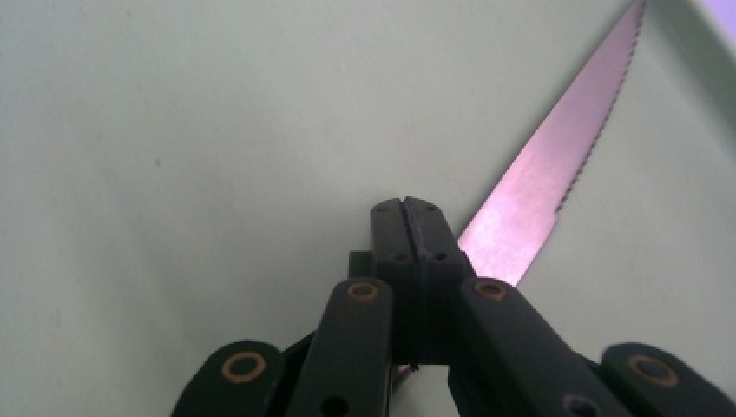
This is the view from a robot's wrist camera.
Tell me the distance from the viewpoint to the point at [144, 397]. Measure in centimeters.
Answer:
10.9
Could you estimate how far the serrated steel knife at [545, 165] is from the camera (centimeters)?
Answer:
11.2
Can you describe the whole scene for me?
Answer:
A black gripper with jointed fingers reaches in from the bottom of the view, over a plain pale surface. A pointed metal blade with a partly serrated edge lies diagonally beneath it, its tip toward the top right and its lower part hidden by the gripper. A raised edge of the pale surface and a patch of purple show in the top right corner.
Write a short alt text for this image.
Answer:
A black robotic gripper above a serrated metal blade on a pale surface.
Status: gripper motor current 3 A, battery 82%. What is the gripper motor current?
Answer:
3 A
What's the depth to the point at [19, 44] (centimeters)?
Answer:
12.5
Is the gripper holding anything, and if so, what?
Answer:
The jaws look closed with nothing visible between them, though they block the view of part of what lies below.
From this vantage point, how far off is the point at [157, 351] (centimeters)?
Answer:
11.1
